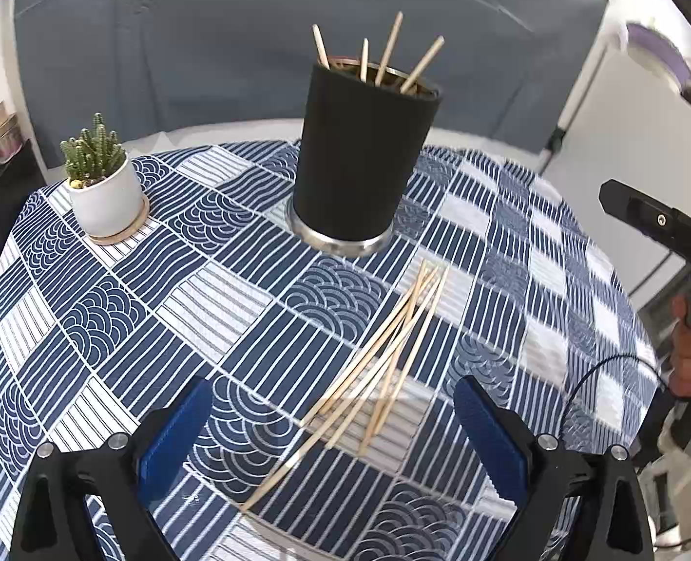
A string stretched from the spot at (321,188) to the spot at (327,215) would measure 0.027 meters.
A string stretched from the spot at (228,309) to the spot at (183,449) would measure 0.163 meters.
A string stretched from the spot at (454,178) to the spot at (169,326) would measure 0.439 meters.
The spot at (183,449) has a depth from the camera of 0.072 meters.
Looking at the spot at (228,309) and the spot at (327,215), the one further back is the spot at (327,215).
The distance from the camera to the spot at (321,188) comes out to 0.246 meters.
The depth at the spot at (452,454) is 0.192 meters.
